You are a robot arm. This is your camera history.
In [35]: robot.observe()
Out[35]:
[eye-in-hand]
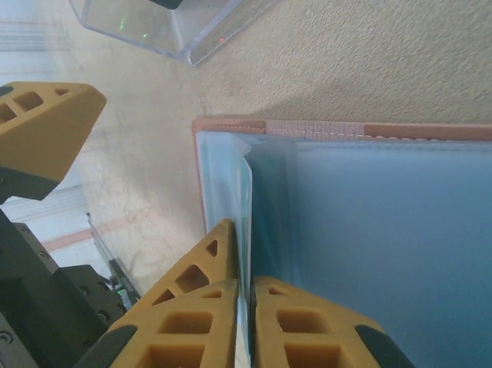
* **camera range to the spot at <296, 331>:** 7.4 cm
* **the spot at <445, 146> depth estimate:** 6.8 cm
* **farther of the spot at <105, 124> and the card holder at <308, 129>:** the spot at <105, 124>
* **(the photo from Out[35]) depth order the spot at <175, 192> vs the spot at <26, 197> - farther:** the spot at <175, 192>
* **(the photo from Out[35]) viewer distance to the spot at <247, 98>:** 12.0 cm
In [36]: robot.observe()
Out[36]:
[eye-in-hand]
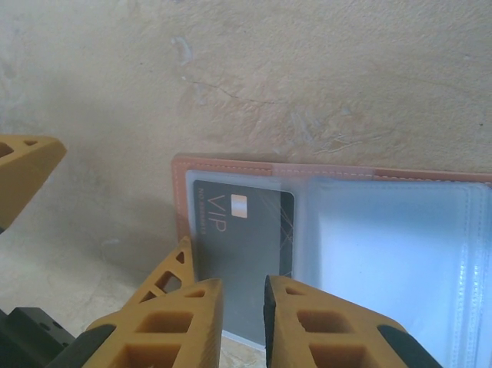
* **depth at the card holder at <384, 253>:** 12.3 cm
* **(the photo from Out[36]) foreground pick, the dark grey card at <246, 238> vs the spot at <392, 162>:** the spot at <392, 162>
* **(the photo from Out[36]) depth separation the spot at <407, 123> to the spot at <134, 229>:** 7.6 cm
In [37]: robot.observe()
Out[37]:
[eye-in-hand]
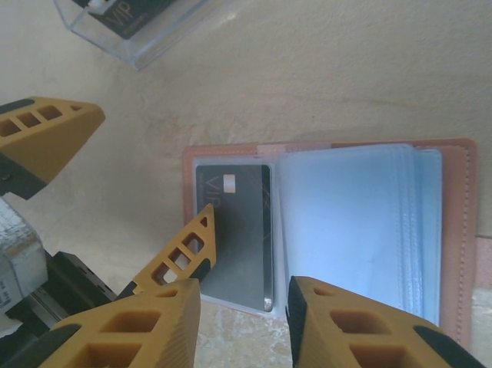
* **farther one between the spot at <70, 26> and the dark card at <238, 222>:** the spot at <70, 26>
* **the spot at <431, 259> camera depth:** 13.3 cm
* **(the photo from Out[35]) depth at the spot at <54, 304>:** 13.2 cm
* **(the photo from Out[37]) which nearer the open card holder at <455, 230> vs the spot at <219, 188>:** the open card holder at <455, 230>
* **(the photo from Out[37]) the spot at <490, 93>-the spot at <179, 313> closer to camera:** the spot at <179, 313>
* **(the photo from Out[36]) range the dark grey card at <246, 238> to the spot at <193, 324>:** 8.6 cm
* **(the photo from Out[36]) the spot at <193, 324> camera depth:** 6.5 cm
